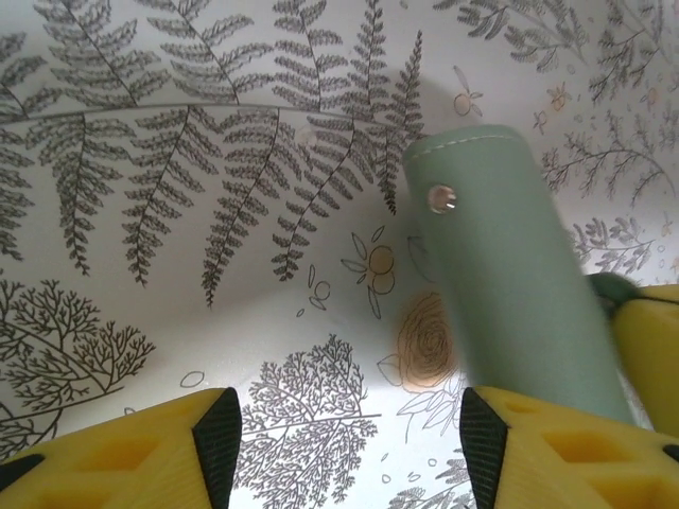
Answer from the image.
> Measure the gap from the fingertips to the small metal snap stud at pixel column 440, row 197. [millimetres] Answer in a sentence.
The Euclidean distance from the gripper fingertips to the small metal snap stud at pixel column 440, row 197 is 58 mm.
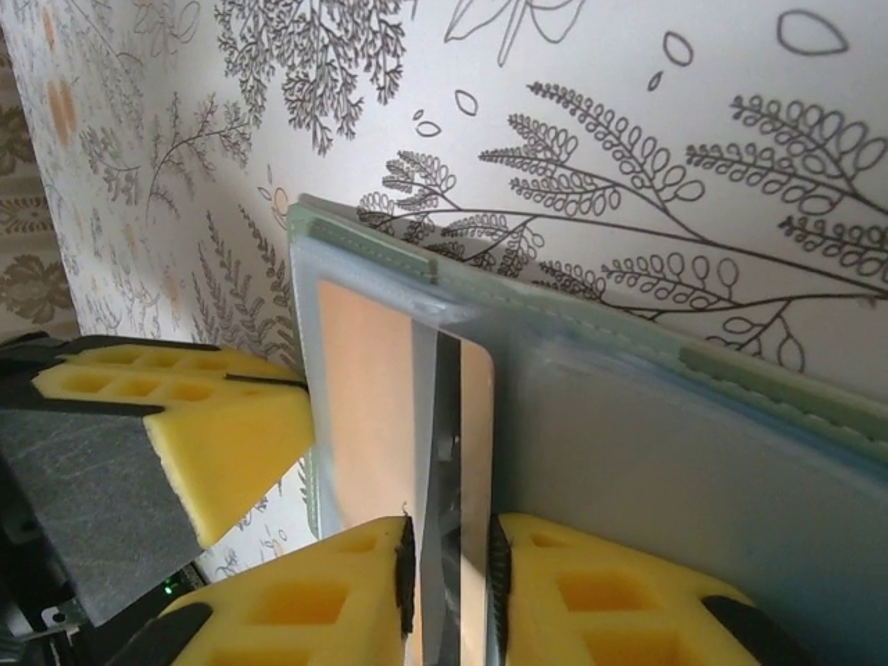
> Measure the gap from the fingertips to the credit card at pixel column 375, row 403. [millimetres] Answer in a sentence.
The Euclidean distance from the gripper fingertips to the credit card at pixel column 375, row 403 is 37 mm.
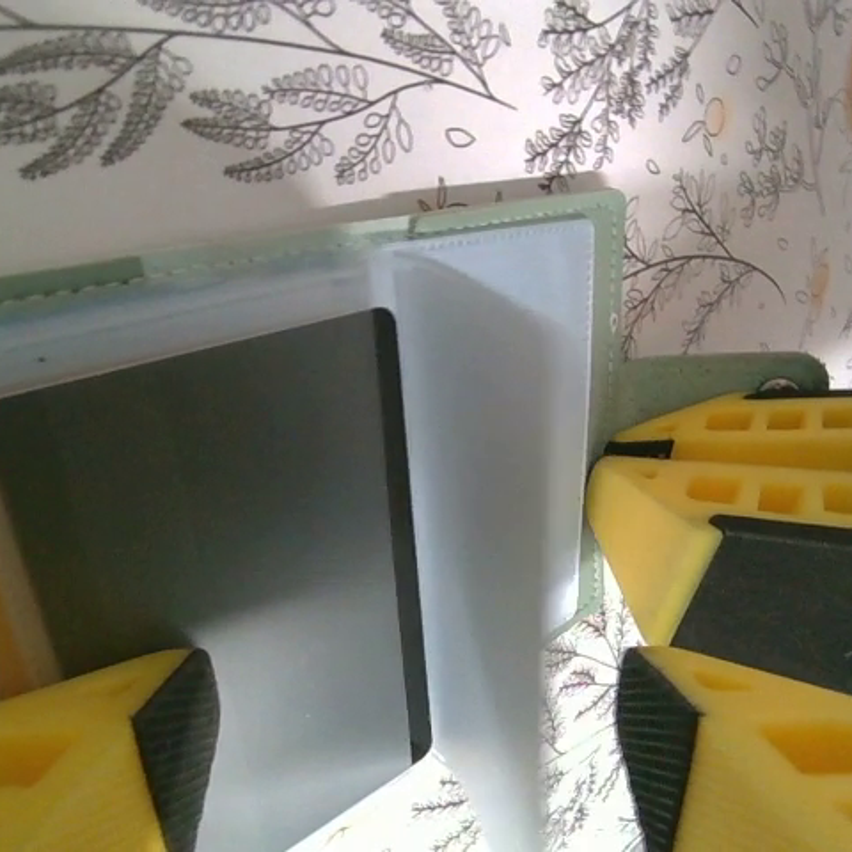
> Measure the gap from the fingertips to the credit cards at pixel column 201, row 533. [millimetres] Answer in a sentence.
The Euclidean distance from the gripper fingertips to the credit cards at pixel column 201, row 533 is 37 mm.
